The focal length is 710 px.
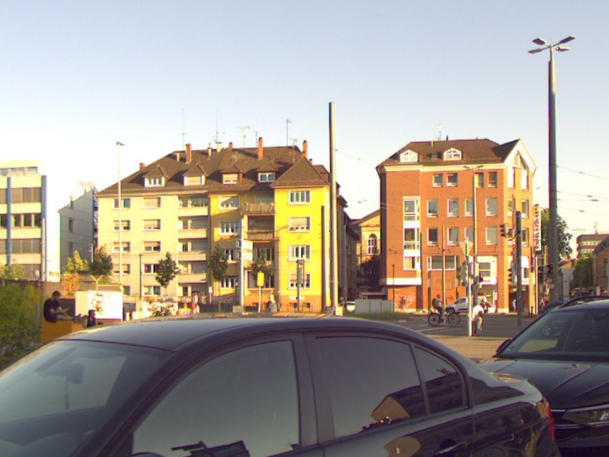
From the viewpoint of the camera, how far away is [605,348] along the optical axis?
18.7 feet

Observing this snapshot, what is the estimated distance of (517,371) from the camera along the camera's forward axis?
4.07 metres

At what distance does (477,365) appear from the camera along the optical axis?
157 inches

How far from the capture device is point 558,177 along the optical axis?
37.1m

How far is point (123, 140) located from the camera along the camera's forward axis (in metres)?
39.9

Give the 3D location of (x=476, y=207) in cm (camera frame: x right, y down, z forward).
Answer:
(1710, -192, 7158)

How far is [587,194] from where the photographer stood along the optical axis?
120 feet

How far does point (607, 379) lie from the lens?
479 centimetres

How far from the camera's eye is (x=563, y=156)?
3756 centimetres

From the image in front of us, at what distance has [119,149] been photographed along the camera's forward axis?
3972 centimetres

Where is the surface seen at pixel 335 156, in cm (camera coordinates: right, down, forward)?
(144, -326, 3439)
